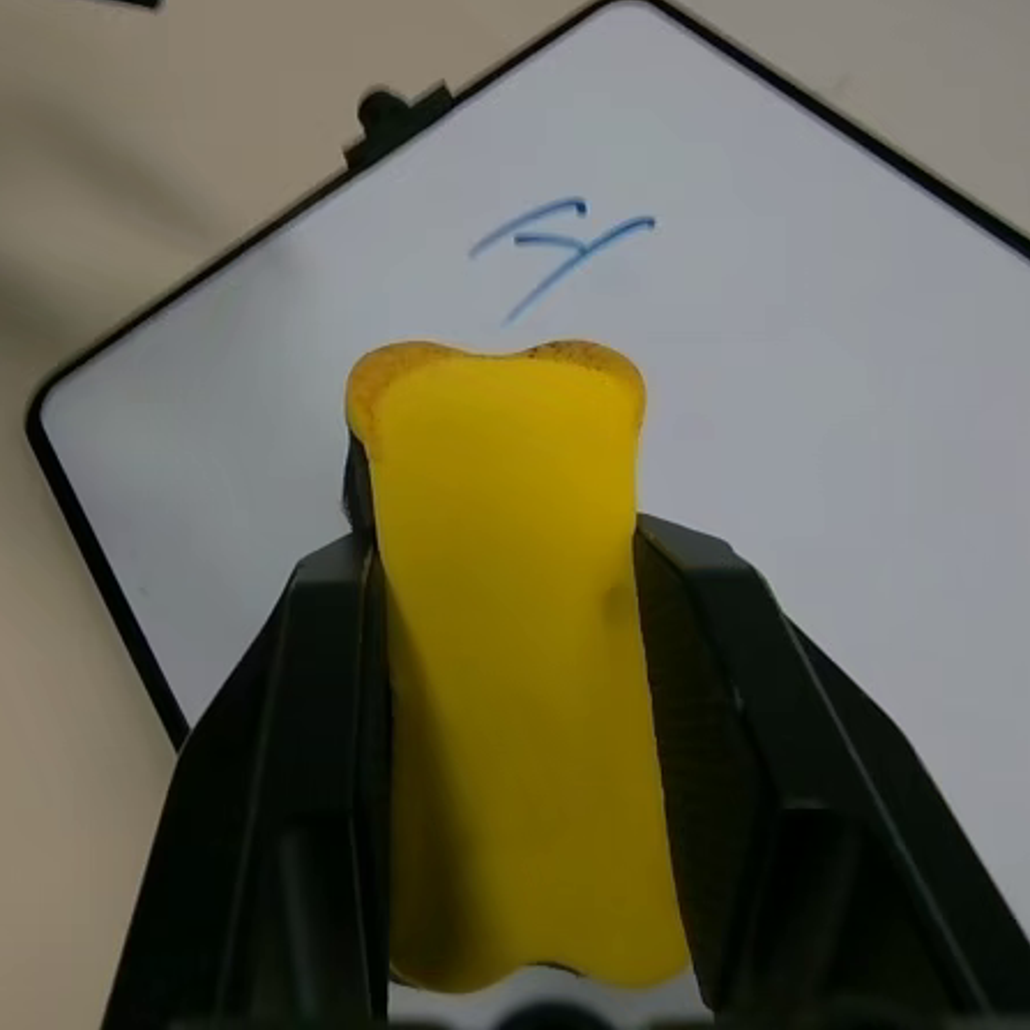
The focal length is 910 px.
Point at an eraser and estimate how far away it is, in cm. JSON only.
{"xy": [512, 618], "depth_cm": 9.2}
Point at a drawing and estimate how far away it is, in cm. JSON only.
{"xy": [565, 243], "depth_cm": 21.3}
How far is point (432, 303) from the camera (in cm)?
21.5
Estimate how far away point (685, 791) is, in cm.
8.0
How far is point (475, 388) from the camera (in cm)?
10.0
